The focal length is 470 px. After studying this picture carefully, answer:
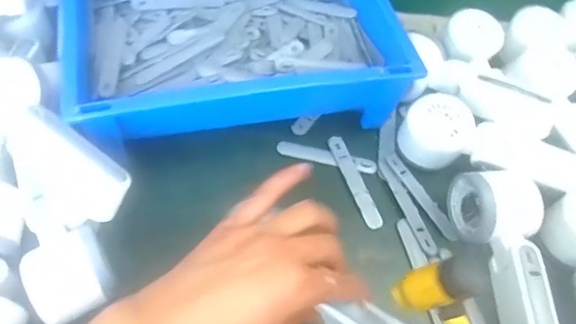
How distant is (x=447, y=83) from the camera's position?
46.8 cm

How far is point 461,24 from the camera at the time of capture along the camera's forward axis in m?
0.503

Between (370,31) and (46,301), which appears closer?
(46,301)

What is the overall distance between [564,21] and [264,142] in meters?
0.346

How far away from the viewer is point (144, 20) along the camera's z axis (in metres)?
0.448

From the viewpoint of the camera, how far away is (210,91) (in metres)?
0.409

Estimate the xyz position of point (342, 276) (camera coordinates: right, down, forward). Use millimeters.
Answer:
(38, 80, 345)

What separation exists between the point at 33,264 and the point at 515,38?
1.666 feet

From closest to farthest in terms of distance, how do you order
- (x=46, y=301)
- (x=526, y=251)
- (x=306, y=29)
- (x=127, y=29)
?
(x=46, y=301) < (x=526, y=251) < (x=127, y=29) < (x=306, y=29)

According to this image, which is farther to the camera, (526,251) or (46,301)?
(526,251)

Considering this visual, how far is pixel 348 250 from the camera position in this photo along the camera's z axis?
415 millimetres

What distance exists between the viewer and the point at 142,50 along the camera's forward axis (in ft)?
1.408

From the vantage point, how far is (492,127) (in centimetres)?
44.0

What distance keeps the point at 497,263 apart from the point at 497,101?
142 mm

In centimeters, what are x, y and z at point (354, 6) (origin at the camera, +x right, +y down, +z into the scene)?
(6.9, -16.3, 49.8)

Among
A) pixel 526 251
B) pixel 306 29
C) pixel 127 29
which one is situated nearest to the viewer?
pixel 526 251

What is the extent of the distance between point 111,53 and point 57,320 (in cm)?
23.3

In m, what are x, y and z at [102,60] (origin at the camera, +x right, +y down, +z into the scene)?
(-0.169, -0.093, 0.414)

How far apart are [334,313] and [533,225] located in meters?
0.184

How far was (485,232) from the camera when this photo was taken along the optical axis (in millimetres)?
402

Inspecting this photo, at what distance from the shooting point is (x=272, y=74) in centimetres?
42.9

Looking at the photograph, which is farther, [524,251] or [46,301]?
[524,251]

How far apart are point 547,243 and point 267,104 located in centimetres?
27.2
